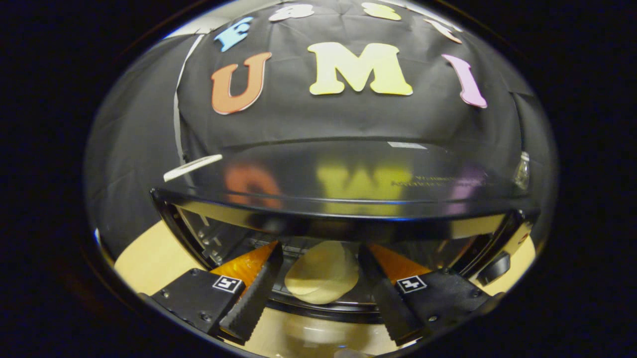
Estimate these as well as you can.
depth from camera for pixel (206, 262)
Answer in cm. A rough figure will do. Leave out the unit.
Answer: 14
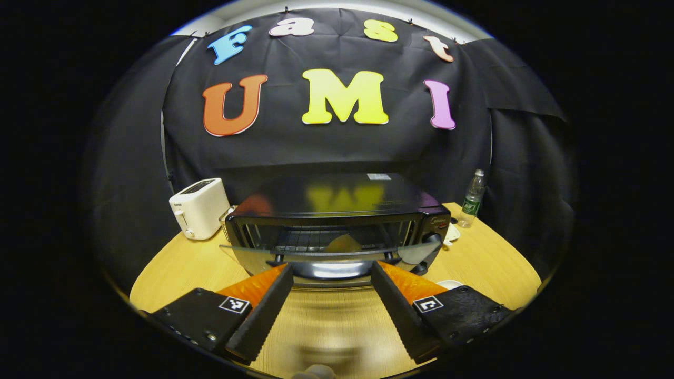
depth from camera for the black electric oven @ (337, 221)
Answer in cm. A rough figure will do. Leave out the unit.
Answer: 19
